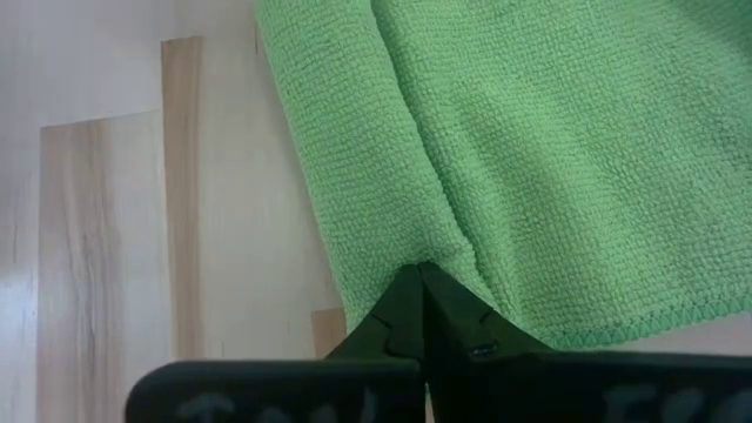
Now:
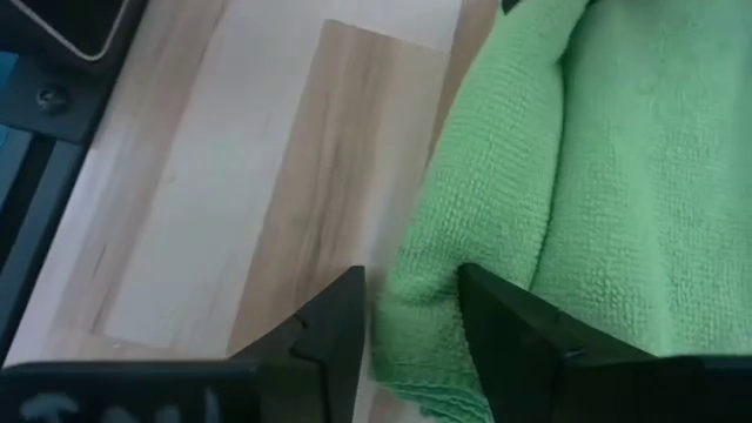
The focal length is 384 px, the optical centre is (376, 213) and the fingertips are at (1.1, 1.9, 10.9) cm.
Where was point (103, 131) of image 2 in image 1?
out of view
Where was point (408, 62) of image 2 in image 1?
[125, 134]
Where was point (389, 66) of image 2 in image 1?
[108, 145]
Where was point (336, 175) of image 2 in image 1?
[91, 269]
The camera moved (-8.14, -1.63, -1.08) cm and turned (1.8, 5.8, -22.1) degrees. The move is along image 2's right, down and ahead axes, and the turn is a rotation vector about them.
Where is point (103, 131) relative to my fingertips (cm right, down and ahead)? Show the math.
In image 1: out of view, so can't triangulate
Depth by eye ≈ 10.8 cm
Right of the camera ≈ -7.8 cm
Down from the camera ≈ -2.4 cm
From the fingertips = (right, down, depth) − fingertips = (-7.8, -2.4, 10.8) − (1.1, 1.9, 10.9) = (-8.9, -4.3, -0.1) cm
Between the fingers? no
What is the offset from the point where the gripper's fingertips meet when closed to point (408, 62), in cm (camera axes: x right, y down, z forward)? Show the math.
In image 1: (125, 134)
Lens distortion: small
Corrected for the turn = (125, 134) rotated by (-1.8, -5.8, 22.1) degrees = (120, 40)
Shift in x = 120 − 408 = -288 px
Pixels from centre = 120 − 376 = -256 px
Depth = (focal length × move right − pixels from centre × move ahead) ÷ shift = (384 × (-8.14) − (-256) × (-1.08)) ÷ (-288) = (-3125.76 − 276.48) ÷ (-288) = -3402.24 ÷ (-288) = 11.8 cm
Right of the camera = (x − centre x) × depth ÷ focal length = (408 − 376) × 11.8 ÷ 384 = 1.0 cm
Down from the camera = (y − centre y) × depth ÷ focal length = (62 − 213) × 11.8 ÷ 384 = -4.6 cm
From the fingertips = (right, down, depth) − fingertips = (1.0, -4.6, 11.8) − (1.1, 1.9, 10.9) = (-0.1, -6.5, 0.9) cm
Between the fingers? no
